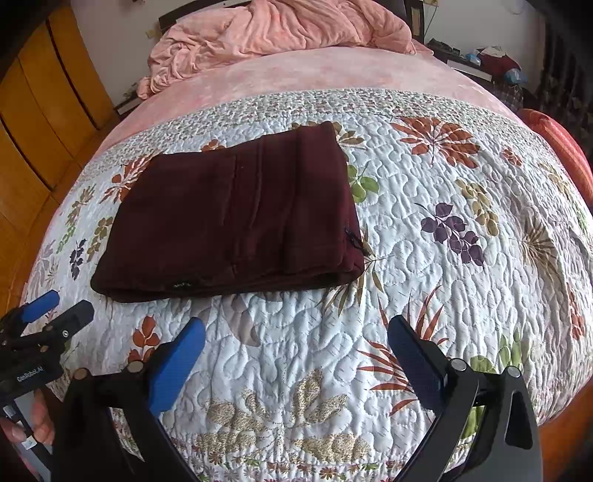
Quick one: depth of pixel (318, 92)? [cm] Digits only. 43.0
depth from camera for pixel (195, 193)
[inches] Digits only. 8.5
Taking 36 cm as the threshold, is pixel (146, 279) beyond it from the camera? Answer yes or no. no
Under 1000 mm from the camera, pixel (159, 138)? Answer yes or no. yes
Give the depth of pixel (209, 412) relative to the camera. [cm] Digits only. 15.7
